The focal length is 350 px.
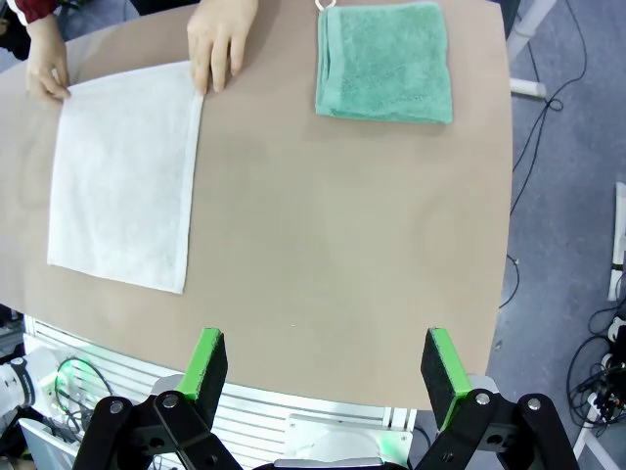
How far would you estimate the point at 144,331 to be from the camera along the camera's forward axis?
0.520 metres

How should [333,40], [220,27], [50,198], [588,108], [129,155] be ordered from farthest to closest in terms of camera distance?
[588,108] > [50,198] > [129,155] > [333,40] > [220,27]

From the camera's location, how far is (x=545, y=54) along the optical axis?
114.0cm

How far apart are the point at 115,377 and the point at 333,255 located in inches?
25.02

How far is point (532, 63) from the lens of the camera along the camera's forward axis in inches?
45.64

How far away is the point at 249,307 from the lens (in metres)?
0.482

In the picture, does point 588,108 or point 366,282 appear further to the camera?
point 588,108

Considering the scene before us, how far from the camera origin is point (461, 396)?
89mm

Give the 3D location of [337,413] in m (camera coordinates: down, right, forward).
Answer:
(0.318, 0.043, 0.609)

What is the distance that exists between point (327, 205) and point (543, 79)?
4.381 ft

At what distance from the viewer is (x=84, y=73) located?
52.3 centimetres

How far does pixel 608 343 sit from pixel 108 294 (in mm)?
1811

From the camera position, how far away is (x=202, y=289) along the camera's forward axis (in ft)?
1.620

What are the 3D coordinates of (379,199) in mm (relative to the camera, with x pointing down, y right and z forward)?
(-55, 81, 440)

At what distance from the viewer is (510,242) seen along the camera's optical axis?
123.4cm

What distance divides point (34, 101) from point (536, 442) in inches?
35.68

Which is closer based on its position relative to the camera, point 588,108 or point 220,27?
point 220,27

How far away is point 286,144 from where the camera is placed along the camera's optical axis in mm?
459

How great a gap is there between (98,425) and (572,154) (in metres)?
1.607

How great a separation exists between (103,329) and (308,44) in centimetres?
57.4

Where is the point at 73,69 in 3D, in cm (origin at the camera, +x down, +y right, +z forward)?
(-34.7, -48.1, 52.9)

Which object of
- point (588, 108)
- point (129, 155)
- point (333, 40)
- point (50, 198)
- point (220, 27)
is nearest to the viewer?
point (220, 27)

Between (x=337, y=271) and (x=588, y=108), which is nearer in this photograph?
(x=337, y=271)
